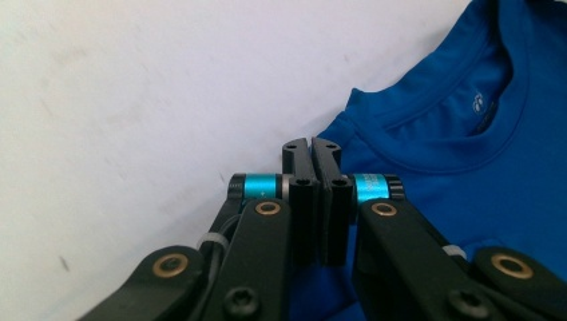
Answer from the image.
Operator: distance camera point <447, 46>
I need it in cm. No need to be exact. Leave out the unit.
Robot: 18
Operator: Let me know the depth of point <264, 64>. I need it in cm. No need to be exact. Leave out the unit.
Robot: 17
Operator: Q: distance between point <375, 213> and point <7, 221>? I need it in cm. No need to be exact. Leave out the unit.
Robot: 14
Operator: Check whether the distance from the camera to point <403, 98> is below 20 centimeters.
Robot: yes
